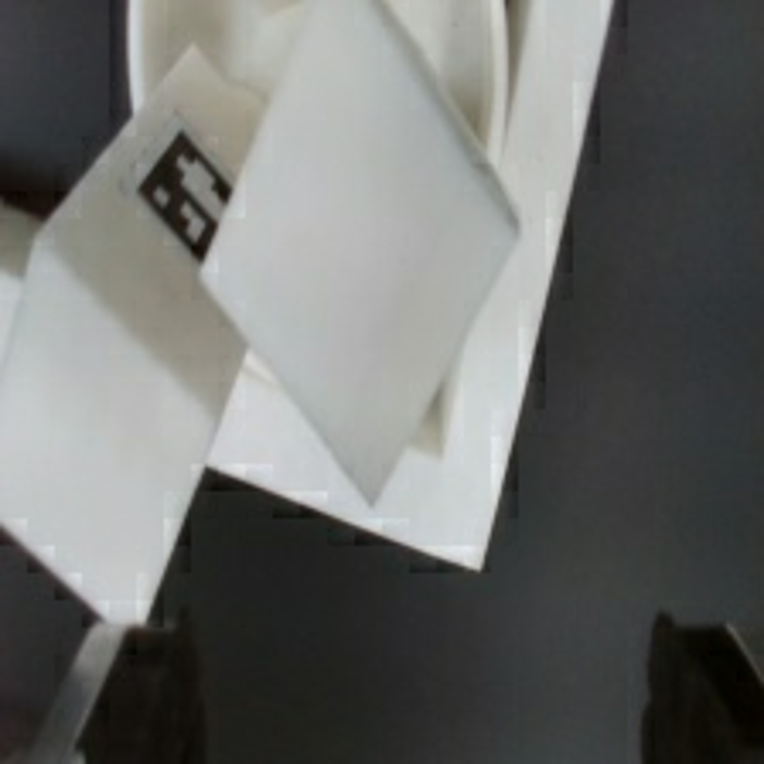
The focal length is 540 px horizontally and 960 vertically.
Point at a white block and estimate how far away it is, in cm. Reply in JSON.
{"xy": [363, 233], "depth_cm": 8.1}
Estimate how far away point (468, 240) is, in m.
0.081
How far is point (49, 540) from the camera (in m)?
0.100
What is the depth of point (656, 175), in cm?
18.1
